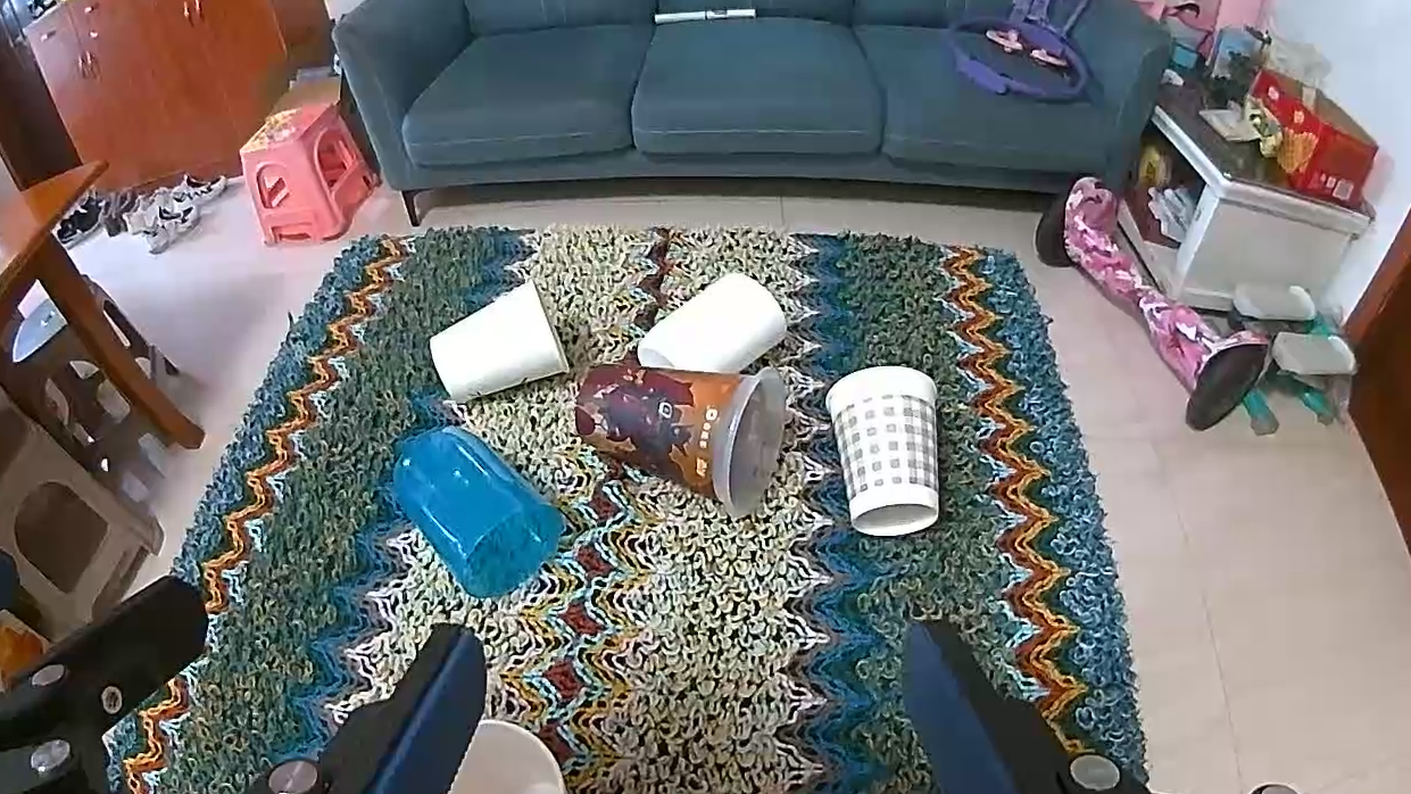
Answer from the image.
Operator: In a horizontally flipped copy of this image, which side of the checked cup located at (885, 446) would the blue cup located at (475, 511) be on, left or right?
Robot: right
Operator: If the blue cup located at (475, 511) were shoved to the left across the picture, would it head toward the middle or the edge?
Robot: the edge
